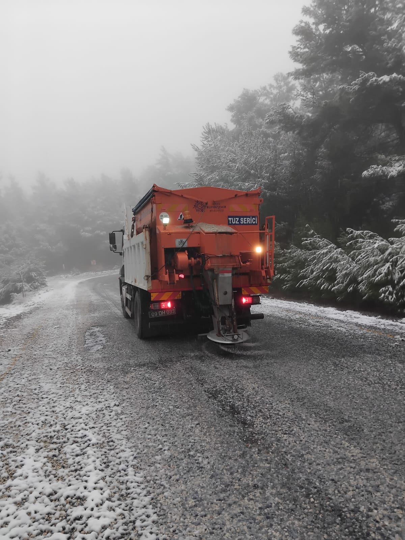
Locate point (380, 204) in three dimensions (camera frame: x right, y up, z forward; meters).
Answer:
(7.35, 2.70, 13.97)

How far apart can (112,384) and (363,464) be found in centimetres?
315

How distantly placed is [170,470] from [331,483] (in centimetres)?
120

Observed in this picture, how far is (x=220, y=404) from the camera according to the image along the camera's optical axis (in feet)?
12.4

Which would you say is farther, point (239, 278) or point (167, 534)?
point (239, 278)

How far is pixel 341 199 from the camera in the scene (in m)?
14.8

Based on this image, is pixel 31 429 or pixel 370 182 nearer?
pixel 31 429

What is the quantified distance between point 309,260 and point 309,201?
612 cm

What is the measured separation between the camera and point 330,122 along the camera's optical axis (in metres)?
15.3

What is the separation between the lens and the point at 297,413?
3441 mm

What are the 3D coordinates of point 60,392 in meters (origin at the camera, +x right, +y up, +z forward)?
(-1.84, -1.59, 4.40)

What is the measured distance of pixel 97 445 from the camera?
10.1 ft

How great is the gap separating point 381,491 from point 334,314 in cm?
659

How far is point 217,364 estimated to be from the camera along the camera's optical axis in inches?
202

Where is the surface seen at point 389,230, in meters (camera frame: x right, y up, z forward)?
(6.63, 1.41, 12.01)

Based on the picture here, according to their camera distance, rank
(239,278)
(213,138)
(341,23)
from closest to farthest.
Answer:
(239,278)
(341,23)
(213,138)

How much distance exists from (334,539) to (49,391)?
372cm

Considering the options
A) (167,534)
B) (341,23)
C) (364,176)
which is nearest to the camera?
(167,534)

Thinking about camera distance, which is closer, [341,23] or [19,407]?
[19,407]

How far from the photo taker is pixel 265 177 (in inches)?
695

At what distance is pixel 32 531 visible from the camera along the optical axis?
2.12 meters

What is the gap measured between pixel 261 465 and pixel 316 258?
9.17m

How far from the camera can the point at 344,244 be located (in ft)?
38.1
